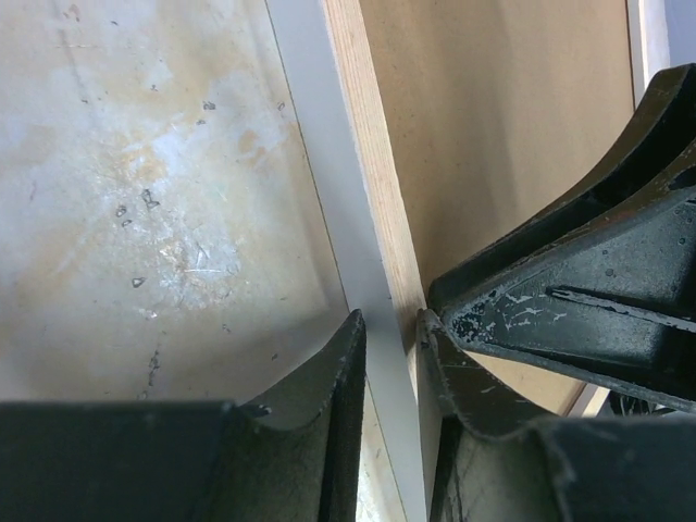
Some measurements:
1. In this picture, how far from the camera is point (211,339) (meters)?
Around 0.124 meters.
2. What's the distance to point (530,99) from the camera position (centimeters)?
I'd say 23.9 centimeters.
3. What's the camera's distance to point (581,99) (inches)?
Point (581,99) sits about 11.4 inches away.
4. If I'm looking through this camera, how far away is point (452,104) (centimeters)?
Estimated at 18.9 centimeters.
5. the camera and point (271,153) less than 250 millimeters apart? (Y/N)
Y
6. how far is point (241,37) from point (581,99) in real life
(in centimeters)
That's roughly 24.6 centimeters.
